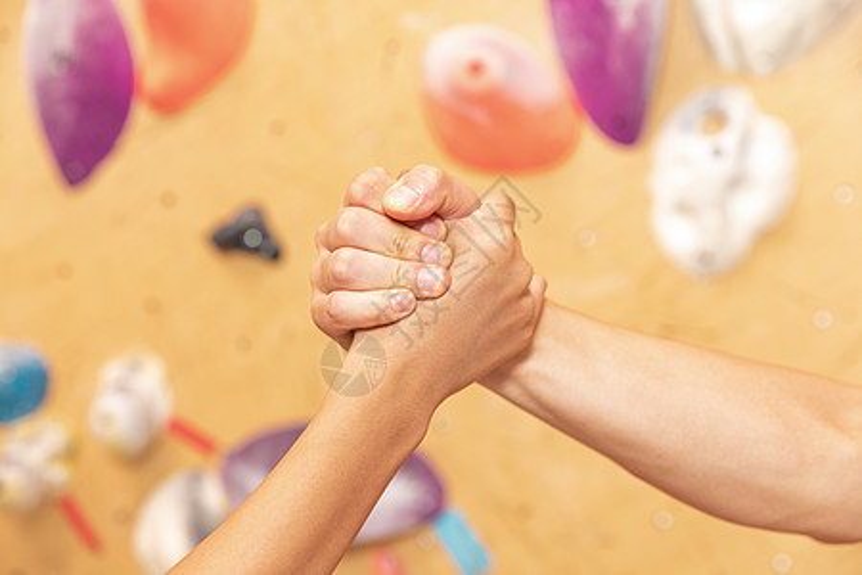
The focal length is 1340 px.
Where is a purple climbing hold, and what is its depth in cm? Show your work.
Pixel: (382, 520)
Edge pixels: (225, 459), (441, 508)
Apparent size = sqrt((441 - 225)^2 + (508 - 459)^2) = 221 px
Actual size ≈ 38.8 cm
Distance = focal length * actual size / apparent size = 1340 * 38.8 / 221 = 235.3 cm
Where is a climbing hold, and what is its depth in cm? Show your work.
Pixel: (719, 179)
Edge pixels: (694, 273), (744, 89)
Apparent size = sqrt((744 - 694)^2 + (273 - 89)^2) = 191 px
Actual size ≈ 28.7 cm
Distance = focal length * actual size / apparent size = 1340 * 28.7 / 191 = 201.4 cm
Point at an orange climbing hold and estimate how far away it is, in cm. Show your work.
Pixel: (497, 102)
Edge pixels: (430, 46), (566, 156)
Apparent size = sqrt((566 - 430)^2 + (156 - 46)^2) = 175 px
Actual size ≈ 28.1 cm
Distance = focal length * actual size / apparent size = 1340 * 28.1 / 175 = 215.2 cm
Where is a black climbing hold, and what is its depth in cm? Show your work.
Pixel: (248, 234)
Edge pixels: (215, 230), (280, 250)
Apparent size = sqrt((280 - 215)^2 + (250 - 230)^2) = 68 px
Actual size ≈ 12.1 cm
Distance = focal length * actual size / apparent size = 1340 * 12.1 / 68 = 238.4 cm
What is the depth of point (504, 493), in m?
2.292
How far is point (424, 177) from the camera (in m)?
1.488
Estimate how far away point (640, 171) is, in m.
2.108
